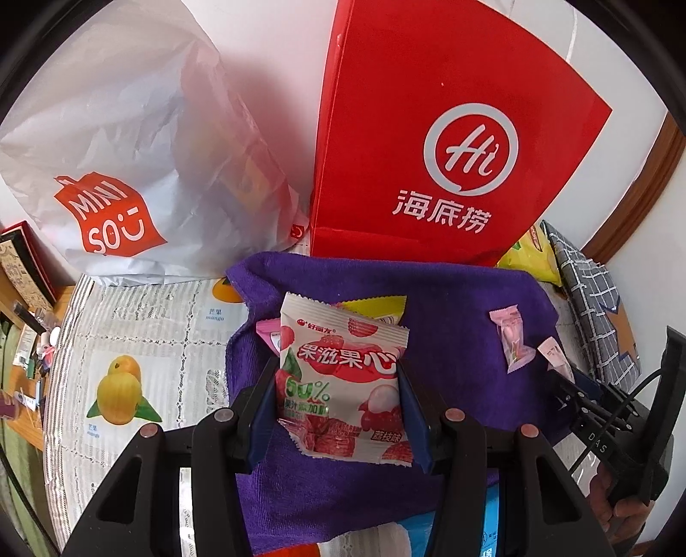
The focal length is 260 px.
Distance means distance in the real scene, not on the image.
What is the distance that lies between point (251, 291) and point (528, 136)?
0.253 metres

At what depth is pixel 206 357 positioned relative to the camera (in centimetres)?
19.7

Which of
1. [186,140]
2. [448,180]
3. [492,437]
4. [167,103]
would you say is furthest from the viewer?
[448,180]

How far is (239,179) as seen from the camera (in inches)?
6.65

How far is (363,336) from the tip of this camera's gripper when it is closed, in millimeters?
30

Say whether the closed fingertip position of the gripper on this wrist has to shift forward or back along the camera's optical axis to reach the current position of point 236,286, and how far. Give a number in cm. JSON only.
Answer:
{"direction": "forward", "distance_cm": 6.1}

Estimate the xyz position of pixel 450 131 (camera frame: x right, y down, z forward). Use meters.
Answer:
(0.080, -0.119, 0.148)

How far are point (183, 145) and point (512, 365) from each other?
0.329 m

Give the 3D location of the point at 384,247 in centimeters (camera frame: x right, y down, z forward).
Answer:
(4.5, -4.8, 25.0)

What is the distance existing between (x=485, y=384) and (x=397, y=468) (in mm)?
121

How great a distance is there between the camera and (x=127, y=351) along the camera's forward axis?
0.181 metres

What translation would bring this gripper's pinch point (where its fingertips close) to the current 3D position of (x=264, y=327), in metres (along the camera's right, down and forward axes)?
(-0.048, -0.016, 0.037)

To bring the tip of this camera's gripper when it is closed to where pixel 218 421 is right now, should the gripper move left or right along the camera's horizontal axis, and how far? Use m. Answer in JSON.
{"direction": "left", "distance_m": 0.037}

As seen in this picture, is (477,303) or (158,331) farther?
(477,303)

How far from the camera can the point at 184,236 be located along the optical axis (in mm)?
164

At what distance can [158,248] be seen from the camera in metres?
0.167

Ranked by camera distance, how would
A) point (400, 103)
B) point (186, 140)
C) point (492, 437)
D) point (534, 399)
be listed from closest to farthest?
point (492, 437), point (186, 140), point (400, 103), point (534, 399)

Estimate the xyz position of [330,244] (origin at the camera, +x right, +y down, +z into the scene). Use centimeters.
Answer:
(-0.7, -5.1, 24.6)

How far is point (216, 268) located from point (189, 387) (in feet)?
0.344

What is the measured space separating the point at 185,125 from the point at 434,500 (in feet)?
0.928

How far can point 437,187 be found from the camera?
19.2 centimetres

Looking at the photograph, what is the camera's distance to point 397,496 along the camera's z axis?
146 millimetres

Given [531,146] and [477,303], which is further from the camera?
[477,303]

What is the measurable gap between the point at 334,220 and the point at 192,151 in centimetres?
13.4

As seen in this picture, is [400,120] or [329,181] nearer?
[400,120]

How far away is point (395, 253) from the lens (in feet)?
0.838

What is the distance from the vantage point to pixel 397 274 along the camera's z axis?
9.67 inches
